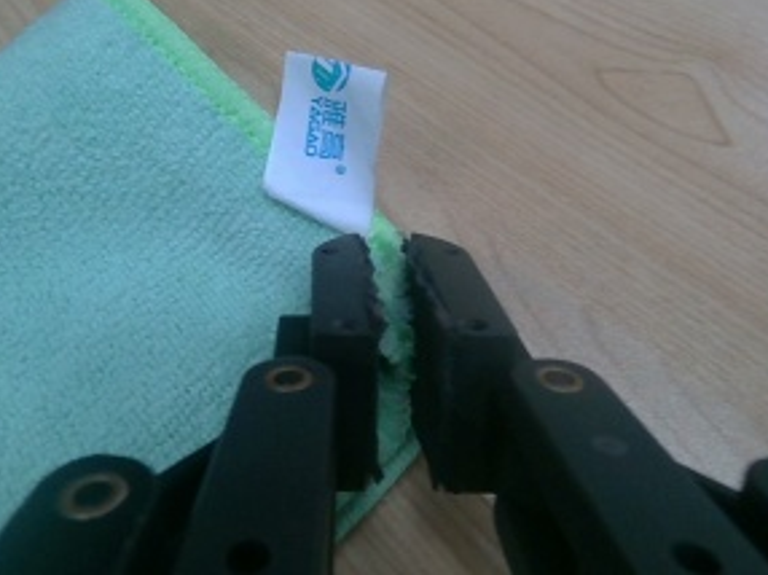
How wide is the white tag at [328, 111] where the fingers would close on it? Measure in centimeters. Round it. 2
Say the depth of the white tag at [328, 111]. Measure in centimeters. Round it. 12
